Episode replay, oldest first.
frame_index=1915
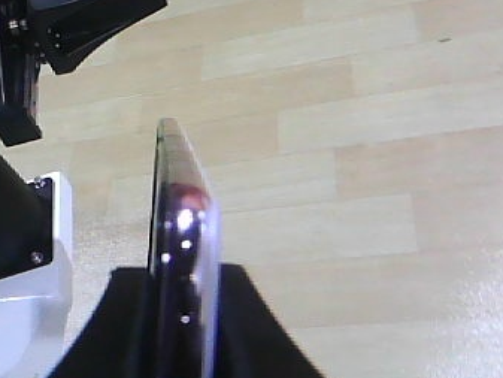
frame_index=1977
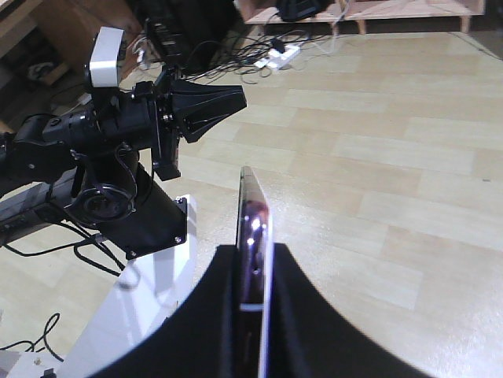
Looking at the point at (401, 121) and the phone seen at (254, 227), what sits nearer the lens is the phone seen at (254, 227).
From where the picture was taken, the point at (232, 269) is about 0.10 m away.
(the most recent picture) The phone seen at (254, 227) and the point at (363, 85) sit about 1.79 m from each other.
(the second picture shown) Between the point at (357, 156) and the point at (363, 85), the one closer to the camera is the point at (357, 156).
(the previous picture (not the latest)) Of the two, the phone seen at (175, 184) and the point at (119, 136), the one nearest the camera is the phone seen at (175, 184).
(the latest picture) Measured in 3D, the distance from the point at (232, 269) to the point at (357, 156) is 1.49 m.
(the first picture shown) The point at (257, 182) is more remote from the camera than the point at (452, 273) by 0.22 m.
